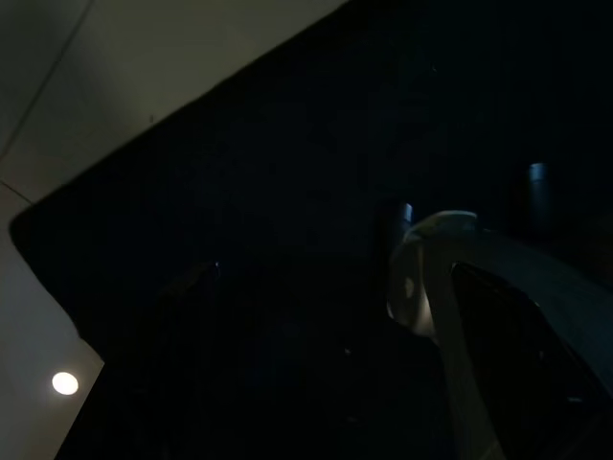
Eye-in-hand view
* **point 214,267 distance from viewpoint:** 10.5 centimetres
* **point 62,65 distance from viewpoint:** 55.8 centimetres
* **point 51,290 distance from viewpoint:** 57.1 centimetres
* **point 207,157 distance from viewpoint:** 55.5 centimetres
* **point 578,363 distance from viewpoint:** 7.0 centimetres
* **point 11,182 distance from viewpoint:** 57.0 centimetres
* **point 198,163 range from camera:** 55.6 centimetres
